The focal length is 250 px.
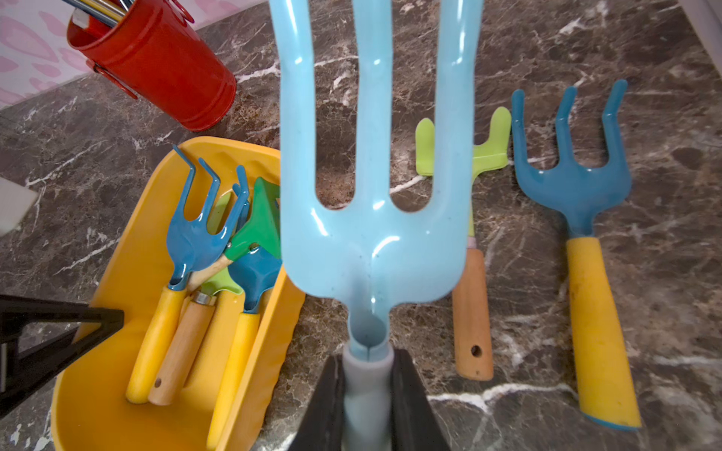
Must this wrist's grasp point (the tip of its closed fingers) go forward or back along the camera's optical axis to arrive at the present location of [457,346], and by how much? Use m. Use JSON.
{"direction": "forward", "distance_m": 0.078}

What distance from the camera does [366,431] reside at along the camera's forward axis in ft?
0.24

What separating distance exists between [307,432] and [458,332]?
13.8 cm

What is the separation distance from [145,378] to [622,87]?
431 millimetres

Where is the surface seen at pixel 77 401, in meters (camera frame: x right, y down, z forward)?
(-0.212, 0.123, 0.191)

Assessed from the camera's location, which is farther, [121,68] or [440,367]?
[121,68]

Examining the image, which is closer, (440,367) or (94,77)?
(440,367)

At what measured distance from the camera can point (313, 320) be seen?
223 millimetres

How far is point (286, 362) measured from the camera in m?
0.22

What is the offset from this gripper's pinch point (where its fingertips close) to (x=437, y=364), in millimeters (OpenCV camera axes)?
(55, 46, 95)

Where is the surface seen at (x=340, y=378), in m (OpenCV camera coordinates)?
(-0.005, 0.045, 0.080)

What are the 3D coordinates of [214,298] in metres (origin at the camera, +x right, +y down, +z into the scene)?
(-0.140, 0.066, 0.246)

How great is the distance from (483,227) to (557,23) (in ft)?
0.64

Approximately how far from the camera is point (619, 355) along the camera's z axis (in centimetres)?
14.6

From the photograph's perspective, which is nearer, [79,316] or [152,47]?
[79,316]

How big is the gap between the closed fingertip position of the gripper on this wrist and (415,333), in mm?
115

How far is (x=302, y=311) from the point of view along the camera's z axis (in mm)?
228

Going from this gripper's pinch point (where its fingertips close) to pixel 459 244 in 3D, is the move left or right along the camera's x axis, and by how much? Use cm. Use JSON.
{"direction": "right", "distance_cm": 2.9}

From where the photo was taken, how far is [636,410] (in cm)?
14.0

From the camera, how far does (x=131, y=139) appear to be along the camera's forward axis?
36.4 cm

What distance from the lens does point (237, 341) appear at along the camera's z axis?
8.20 inches

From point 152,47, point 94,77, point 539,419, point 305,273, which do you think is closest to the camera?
point 305,273

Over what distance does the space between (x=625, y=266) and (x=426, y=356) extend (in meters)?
0.15

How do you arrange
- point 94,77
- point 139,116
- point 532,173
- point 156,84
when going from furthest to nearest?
point 94,77 > point 139,116 > point 156,84 > point 532,173

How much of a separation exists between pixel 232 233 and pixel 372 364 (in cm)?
19.0

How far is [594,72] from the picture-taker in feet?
0.69

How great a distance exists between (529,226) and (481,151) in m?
0.07
